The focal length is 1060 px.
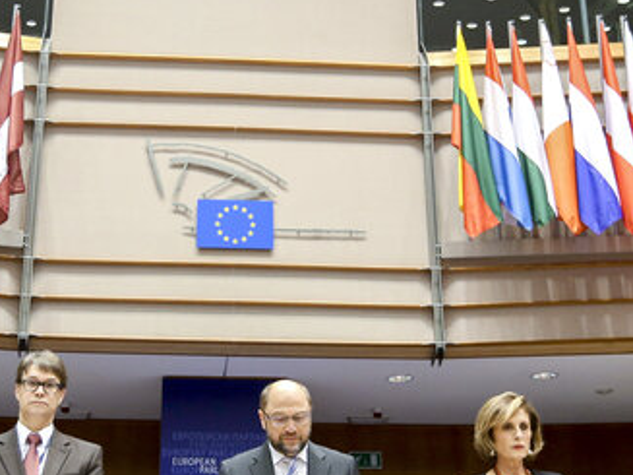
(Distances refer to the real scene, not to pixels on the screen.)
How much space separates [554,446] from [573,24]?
380 cm

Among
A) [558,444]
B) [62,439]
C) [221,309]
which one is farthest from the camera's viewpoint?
[558,444]

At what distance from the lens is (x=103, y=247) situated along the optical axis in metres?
6.64

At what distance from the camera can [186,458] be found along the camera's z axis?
7.38 m

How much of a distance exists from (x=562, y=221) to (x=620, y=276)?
49cm

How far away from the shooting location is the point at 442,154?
23.6 ft

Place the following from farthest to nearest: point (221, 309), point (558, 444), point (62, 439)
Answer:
point (558, 444)
point (221, 309)
point (62, 439)

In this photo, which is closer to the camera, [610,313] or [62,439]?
[62,439]

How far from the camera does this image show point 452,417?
901 cm

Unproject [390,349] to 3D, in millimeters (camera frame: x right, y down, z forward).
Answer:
(462, 716, 6784)

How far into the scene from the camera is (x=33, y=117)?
6847 millimetres

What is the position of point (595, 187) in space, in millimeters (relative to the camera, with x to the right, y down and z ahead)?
(1740, -315, 6786)

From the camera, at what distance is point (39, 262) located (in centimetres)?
657

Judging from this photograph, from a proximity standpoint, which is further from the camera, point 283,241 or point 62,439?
point 283,241

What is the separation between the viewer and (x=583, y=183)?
6.81 meters

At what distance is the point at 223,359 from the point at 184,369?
0.45 m

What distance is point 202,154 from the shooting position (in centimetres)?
695

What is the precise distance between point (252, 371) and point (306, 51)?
7.38ft

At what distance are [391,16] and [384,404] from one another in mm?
2988

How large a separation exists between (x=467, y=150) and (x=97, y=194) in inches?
95.1

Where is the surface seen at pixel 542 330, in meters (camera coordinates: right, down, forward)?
(1.41, 0.58, 6.73)

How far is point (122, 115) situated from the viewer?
697 cm
